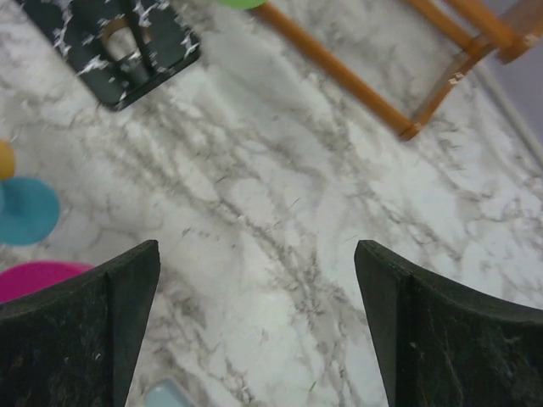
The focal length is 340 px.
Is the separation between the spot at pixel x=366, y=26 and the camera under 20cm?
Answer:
no
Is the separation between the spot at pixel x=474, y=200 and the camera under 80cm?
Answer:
yes
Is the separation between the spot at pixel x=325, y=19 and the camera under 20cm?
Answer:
no
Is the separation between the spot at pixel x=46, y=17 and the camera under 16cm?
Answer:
no
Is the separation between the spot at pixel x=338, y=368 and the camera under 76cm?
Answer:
yes
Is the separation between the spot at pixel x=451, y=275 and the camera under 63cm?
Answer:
yes
